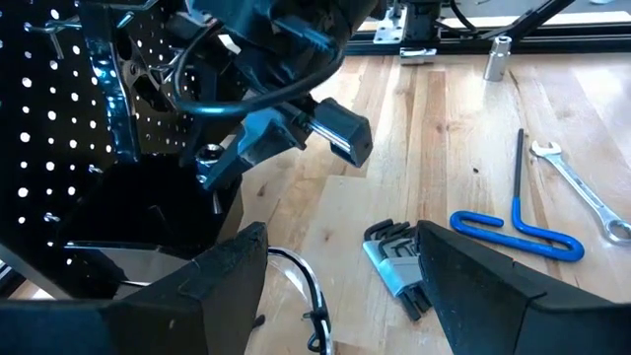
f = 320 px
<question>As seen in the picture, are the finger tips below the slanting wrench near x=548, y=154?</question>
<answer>yes</answer>
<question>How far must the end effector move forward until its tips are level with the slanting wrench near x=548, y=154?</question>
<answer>approx. 9.5in</answer>
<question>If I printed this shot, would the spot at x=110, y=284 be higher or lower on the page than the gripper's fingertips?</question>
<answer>lower</answer>
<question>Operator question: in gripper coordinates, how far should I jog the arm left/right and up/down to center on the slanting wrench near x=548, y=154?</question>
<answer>right: 9.6in, down: 1.4in</answer>
